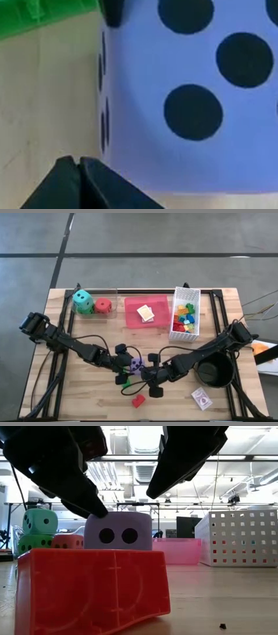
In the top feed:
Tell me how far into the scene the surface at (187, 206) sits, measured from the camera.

I'd estimate 20.8 centimetres.

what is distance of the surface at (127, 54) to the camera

About 13.4 centimetres from the camera.

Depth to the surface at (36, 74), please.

It's about 20.5 centimetres away.

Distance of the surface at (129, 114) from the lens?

Depth: 13.1 centimetres.

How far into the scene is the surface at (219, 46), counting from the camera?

The depth is 13.8 centimetres.

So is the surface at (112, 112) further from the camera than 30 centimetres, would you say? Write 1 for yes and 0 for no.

0

